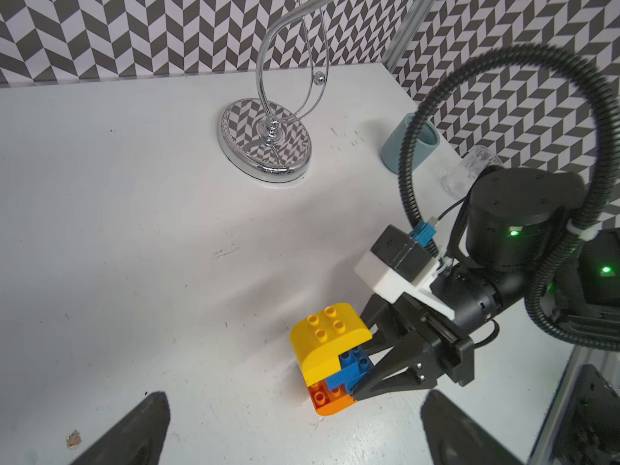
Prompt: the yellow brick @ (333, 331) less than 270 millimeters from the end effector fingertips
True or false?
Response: true

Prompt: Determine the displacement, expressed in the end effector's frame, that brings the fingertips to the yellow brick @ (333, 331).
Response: right 44 millimeters, down 64 millimeters, forward 97 millimeters

